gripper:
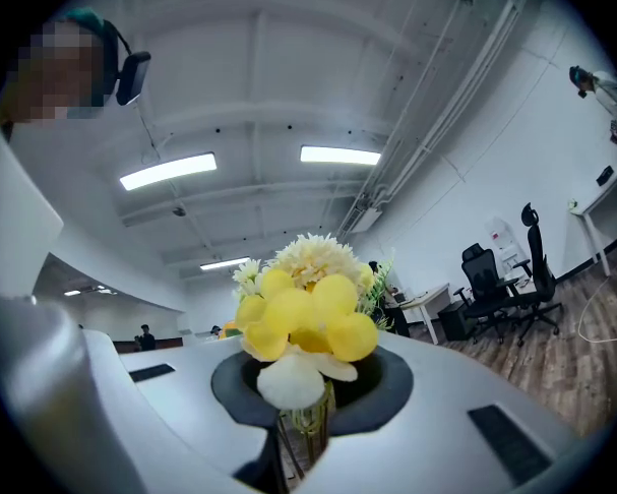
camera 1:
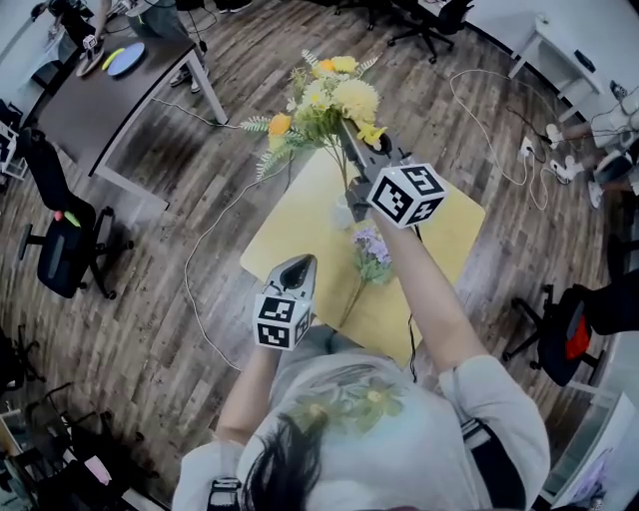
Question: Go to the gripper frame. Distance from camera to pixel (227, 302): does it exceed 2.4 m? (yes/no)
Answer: Yes

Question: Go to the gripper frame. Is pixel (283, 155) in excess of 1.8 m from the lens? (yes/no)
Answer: Yes

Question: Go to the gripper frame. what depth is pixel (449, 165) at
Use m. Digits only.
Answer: 2.08

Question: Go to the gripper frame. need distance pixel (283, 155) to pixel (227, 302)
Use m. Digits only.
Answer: 4.61

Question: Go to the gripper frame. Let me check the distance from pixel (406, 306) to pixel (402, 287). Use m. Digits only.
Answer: 1.48

